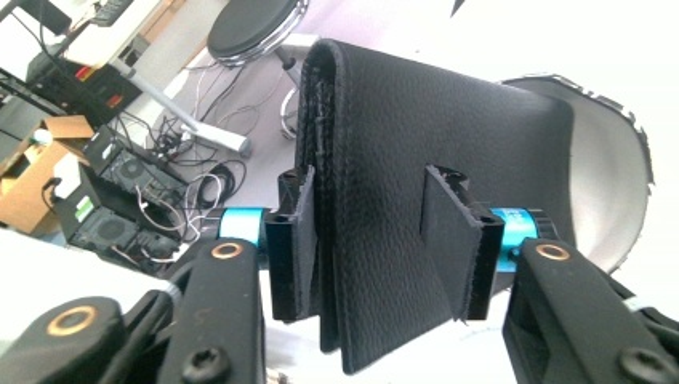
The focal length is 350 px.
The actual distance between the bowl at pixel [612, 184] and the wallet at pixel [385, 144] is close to 15.3 cm.
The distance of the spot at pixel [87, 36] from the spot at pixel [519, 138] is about 134.1 cm.
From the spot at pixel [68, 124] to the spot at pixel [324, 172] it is 232.0 cm.
